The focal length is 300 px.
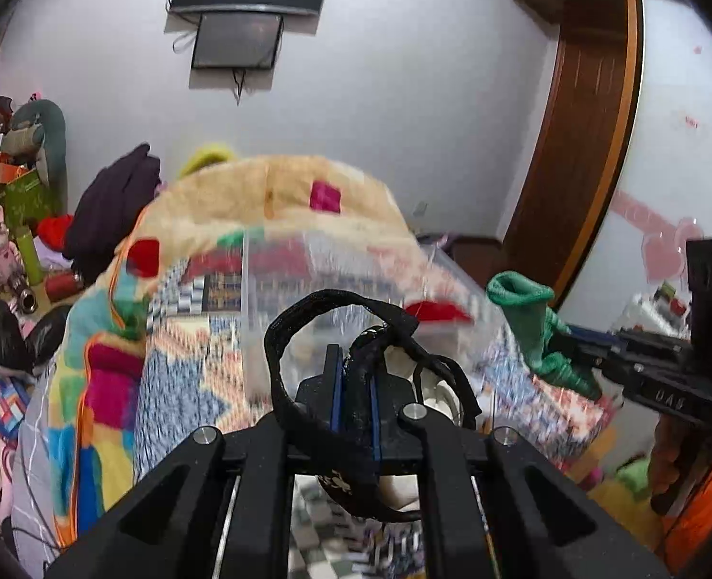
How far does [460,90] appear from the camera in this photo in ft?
4.668

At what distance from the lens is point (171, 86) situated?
3.092 ft

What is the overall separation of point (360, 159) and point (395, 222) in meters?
0.902

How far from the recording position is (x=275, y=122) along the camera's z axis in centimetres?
126.2

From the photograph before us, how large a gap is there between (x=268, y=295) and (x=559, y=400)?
0.394 m

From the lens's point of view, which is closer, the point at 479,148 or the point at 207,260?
the point at 207,260

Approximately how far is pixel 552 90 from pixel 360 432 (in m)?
2.562

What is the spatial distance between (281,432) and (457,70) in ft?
6.419

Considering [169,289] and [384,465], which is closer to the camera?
[384,465]

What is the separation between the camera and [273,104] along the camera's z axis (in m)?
1.199

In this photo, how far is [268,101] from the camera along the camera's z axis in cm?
118.1

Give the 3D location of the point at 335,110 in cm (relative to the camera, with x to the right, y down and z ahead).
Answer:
(-10.8, -92.4, 132.1)

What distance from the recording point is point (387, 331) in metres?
0.117

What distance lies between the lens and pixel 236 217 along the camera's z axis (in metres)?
0.630

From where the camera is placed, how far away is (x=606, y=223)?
912mm

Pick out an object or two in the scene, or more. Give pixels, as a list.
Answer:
- black strap [309, 348]

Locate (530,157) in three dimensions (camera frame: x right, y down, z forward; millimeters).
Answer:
(1373, -1018, 1841)

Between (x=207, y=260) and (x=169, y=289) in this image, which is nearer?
(x=169, y=289)
